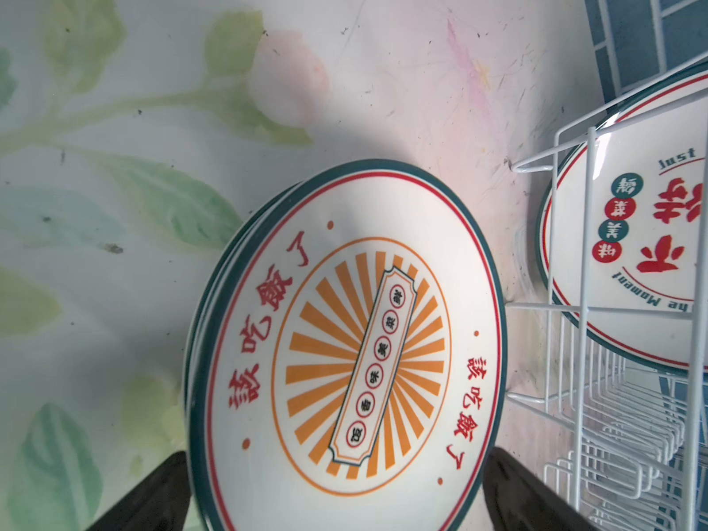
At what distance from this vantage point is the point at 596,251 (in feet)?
0.887

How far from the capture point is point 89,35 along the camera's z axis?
0.107 m

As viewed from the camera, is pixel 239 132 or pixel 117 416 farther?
pixel 239 132

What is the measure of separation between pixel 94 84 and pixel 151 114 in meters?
0.018

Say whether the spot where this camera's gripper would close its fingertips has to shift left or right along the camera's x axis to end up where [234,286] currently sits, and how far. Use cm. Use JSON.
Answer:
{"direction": "left", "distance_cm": 2.8}

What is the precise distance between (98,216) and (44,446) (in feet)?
0.250

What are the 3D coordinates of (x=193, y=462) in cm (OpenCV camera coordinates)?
(-4.3, 4.9, 7.3)

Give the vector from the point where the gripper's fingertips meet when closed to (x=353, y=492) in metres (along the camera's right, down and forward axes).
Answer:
(0.006, 0.036, 0.036)

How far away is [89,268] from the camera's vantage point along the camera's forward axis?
10.2 cm

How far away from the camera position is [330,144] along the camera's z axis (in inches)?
6.57

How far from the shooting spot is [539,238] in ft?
0.930

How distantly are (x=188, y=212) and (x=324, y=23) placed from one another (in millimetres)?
120

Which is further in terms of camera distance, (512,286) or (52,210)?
(512,286)

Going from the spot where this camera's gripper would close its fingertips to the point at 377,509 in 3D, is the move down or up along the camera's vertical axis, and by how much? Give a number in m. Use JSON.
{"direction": "down", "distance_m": 0.049}

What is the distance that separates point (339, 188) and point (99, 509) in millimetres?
143

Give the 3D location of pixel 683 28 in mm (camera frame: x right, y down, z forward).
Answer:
(364, -245, 381)

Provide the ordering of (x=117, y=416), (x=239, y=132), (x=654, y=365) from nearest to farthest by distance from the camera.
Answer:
(x=117, y=416) → (x=239, y=132) → (x=654, y=365)

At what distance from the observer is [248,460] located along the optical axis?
8.3cm

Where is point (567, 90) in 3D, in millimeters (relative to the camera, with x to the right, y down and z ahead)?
(230, -175, 355)

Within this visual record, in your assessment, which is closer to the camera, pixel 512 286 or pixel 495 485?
pixel 495 485

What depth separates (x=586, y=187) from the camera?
0.721ft

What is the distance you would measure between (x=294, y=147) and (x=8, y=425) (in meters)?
0.148

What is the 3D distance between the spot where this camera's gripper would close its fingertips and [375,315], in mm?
64

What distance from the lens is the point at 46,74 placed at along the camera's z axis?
0.325 ft

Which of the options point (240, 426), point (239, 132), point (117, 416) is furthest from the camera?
point (239, 132)

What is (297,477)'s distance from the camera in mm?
101

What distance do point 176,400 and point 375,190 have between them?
11.7 centimetres
